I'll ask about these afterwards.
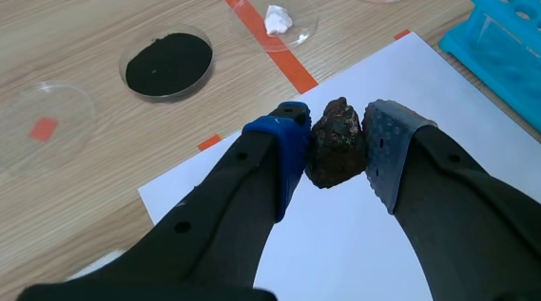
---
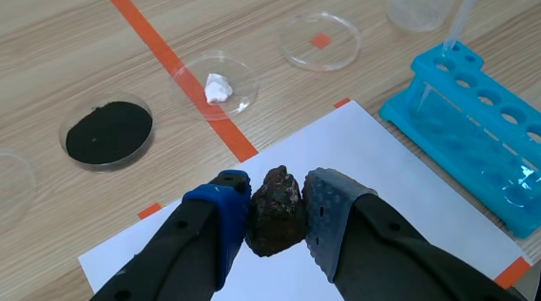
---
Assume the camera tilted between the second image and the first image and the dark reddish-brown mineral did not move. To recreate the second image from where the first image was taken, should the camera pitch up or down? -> up
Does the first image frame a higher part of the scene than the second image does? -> no
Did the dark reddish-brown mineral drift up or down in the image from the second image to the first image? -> up
